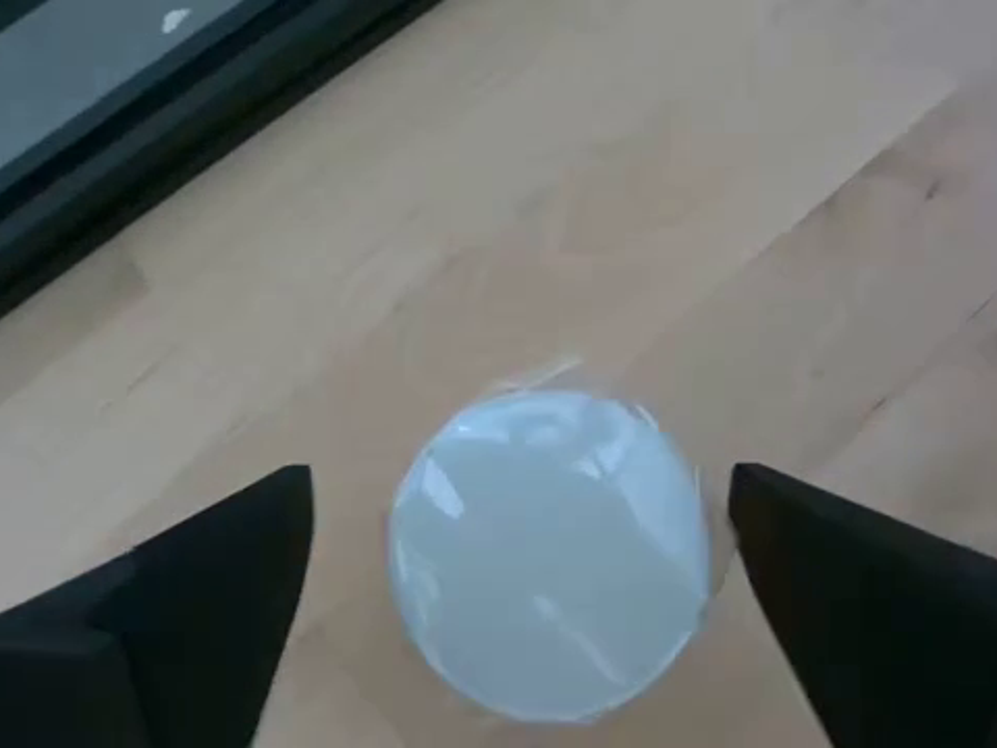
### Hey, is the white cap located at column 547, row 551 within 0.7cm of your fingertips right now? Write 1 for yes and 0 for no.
0

